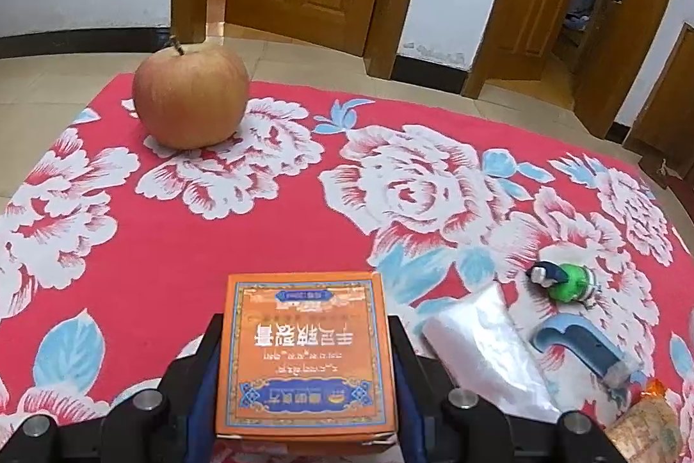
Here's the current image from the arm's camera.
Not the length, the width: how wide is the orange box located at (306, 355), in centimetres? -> 4.4 centimetres
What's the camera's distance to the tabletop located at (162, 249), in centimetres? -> 17.9 centimetres
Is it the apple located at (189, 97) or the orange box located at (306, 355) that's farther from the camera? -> the apple
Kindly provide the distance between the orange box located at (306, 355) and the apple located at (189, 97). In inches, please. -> 6.3 inches
